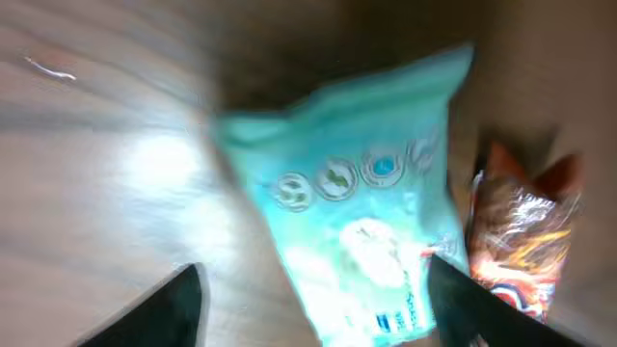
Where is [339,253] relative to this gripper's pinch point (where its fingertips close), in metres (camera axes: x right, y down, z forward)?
(0.012, -0.006, 0.017)

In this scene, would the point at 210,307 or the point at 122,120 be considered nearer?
the point at 122,120

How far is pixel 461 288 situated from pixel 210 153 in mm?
93

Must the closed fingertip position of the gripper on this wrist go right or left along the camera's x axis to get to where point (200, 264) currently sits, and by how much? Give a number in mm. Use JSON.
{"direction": "left", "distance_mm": 46}

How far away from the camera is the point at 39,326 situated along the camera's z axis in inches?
5.37

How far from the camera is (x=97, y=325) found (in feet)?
0.462

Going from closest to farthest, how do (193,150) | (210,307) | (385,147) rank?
(385,147) → (193,150) → (210,307)

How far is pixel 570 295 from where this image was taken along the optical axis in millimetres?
180

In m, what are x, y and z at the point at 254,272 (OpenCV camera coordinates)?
(-0.023, 0.046, 0.142)

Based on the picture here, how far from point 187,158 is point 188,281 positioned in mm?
52

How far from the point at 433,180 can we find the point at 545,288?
9.0cm

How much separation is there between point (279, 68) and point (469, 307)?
0.091 meters

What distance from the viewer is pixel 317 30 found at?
108mm

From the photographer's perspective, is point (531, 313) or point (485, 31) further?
point (531, 313)

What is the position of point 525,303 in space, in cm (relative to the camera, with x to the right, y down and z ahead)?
(10.4, 6.2, 14.7)

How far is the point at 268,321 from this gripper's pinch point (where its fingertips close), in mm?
74

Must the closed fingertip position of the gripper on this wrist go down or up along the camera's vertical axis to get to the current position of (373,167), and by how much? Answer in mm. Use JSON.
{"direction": "up", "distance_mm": 36}

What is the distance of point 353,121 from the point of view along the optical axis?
0.309 feet

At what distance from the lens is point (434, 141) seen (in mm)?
99

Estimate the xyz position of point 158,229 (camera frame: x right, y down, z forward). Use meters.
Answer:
(-0.060, 0.024, 0.128)

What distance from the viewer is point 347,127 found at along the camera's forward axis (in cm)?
9.4

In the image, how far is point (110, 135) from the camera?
11.1 centimetres

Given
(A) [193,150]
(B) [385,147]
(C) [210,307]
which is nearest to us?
(B) [385,147]

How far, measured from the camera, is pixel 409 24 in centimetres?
11.1

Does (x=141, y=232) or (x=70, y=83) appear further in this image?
(x=141, y=232)

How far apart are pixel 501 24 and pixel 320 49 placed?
69mm

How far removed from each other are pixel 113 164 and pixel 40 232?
0.042 meters
